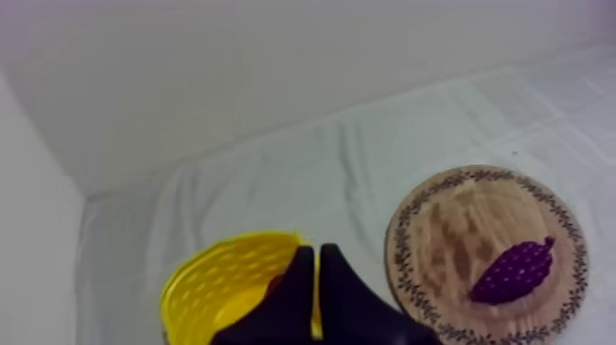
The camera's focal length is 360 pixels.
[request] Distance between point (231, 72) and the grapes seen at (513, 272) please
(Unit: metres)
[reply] 0.552 m.
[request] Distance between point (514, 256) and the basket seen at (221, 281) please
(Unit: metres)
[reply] 0.388 m.
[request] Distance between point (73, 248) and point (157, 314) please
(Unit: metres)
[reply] 0.247 m.
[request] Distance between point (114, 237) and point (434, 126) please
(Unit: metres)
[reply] 0.655 m.
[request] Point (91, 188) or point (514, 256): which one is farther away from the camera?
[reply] Point (91, 188).
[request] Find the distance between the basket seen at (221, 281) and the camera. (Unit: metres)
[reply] 0.441 m.
